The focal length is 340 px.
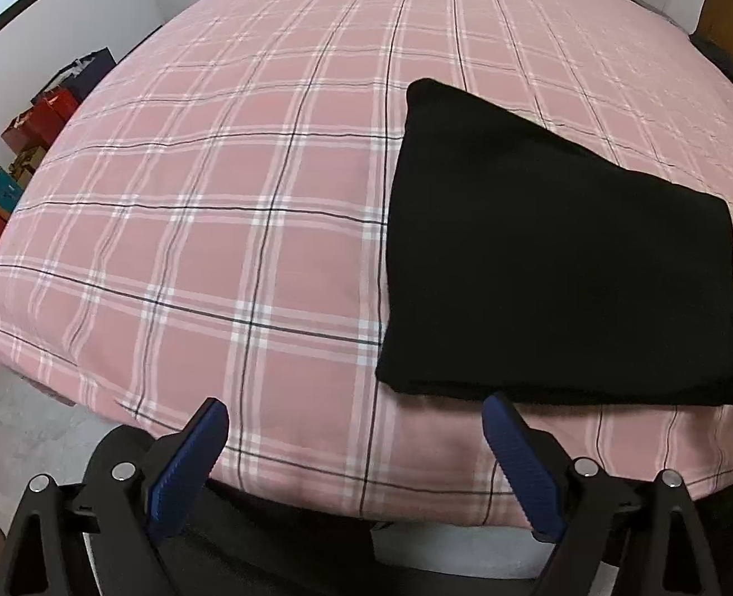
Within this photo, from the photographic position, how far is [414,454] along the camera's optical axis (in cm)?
18.2

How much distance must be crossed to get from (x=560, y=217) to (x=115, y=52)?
2672 mm

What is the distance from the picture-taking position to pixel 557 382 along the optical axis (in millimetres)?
174

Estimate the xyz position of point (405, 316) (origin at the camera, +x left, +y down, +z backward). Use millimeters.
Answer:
(-23, 11, -200)

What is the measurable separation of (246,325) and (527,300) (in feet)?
0.583

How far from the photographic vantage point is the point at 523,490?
0.078m

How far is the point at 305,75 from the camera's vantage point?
0.317 metres

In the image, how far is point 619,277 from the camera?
0.196m

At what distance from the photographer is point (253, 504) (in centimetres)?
19.4

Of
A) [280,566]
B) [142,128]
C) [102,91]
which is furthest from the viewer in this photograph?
[102,91]

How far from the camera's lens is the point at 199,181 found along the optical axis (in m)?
0.263

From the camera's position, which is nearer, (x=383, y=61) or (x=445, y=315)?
(x=445, y=315)

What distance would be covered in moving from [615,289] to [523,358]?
0.308 feet

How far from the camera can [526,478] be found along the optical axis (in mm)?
78

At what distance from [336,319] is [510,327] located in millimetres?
106

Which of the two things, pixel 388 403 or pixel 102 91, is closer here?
pixel 388 403

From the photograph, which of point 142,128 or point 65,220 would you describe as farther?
point 142,128

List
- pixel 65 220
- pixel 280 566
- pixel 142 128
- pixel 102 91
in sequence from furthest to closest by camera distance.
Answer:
pixel 102 91 > pixel 142 128 > pixel 65 220 > pixel 280 566

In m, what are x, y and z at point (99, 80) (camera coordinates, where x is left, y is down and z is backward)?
(1.236, -1.027, -0.984)

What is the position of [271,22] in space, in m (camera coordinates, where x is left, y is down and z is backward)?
(0.145, -0.438, -0.398)

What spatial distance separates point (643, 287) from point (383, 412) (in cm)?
20.9

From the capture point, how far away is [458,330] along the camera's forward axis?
0.193 m

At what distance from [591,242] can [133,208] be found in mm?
384
